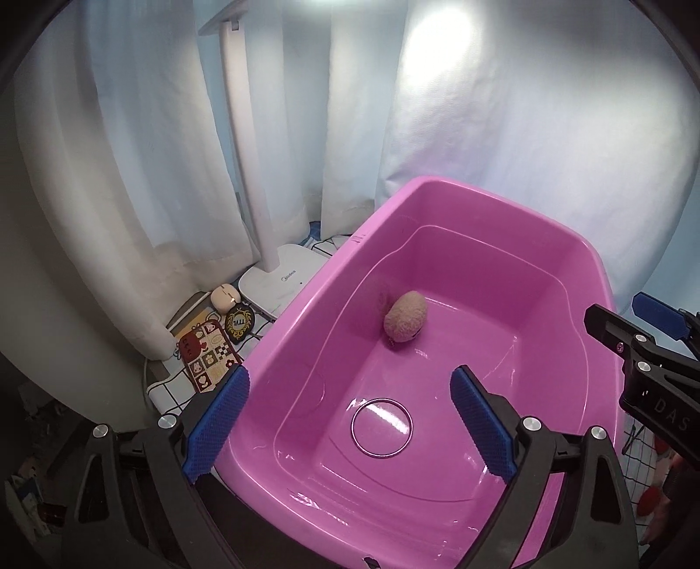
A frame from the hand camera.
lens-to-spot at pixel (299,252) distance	461 mm
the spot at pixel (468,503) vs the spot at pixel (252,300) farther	the spot at pixel (252,300)
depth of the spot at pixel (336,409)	292 mm
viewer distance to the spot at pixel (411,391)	314 mm
